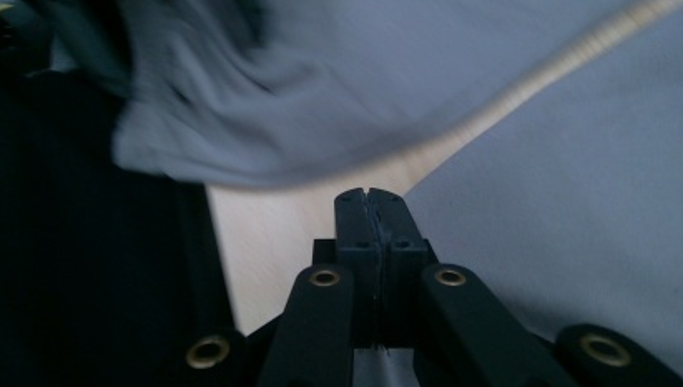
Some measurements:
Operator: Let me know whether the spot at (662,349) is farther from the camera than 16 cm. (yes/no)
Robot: No.
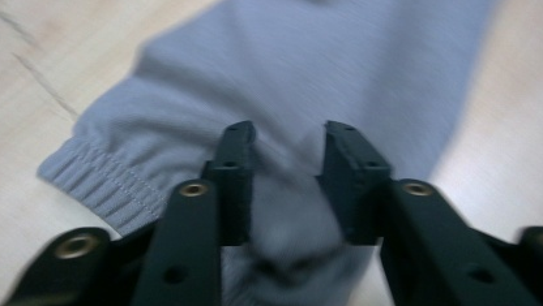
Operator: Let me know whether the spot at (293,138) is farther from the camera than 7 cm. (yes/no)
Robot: Yes.
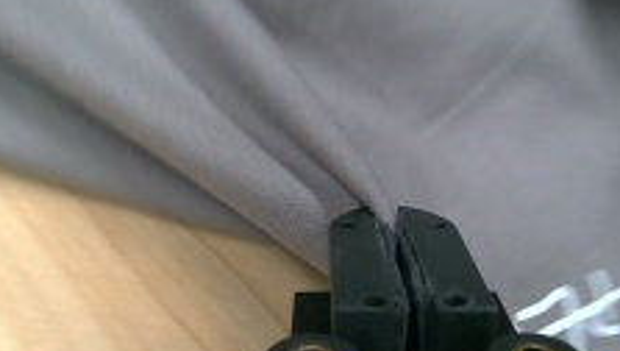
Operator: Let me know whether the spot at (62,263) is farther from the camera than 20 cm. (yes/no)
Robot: No.
